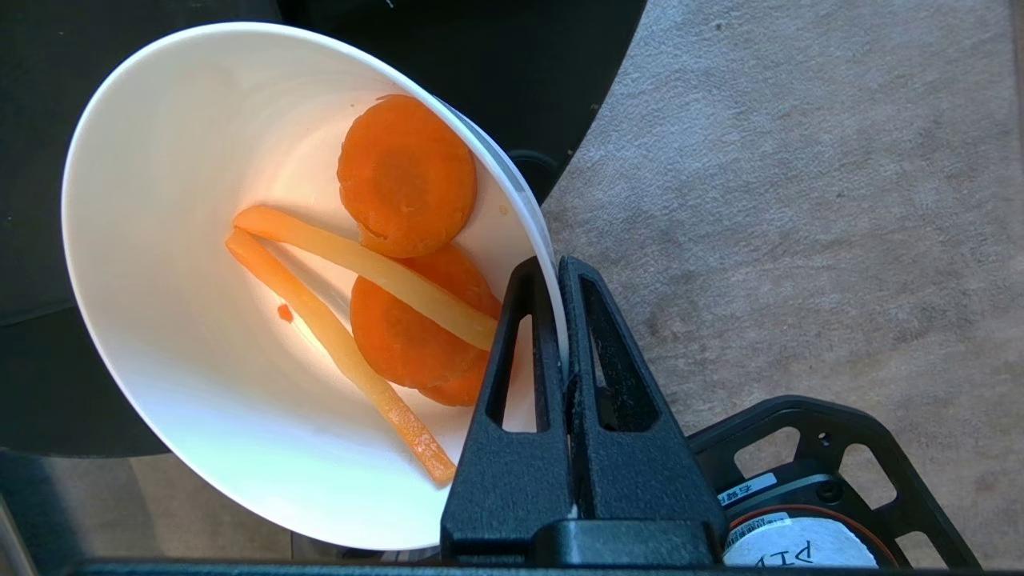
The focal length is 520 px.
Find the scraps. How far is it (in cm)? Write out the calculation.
Pixel: (407, 176)
Endpoints: (348, 129), (457, 234)
Apparent size = √((457 − 348)² + (234 − 129)²) = 151 px
Actual size ≈ 3.8 cm
Depth = focal length × actual size ÷ apparent size = 520 × 3.8 ÷ 151 = 13.1 cm
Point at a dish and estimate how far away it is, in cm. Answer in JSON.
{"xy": [160, 239], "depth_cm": 13.2}
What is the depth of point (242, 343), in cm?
15.3
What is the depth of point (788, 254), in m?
0.725
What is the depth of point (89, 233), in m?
0.117
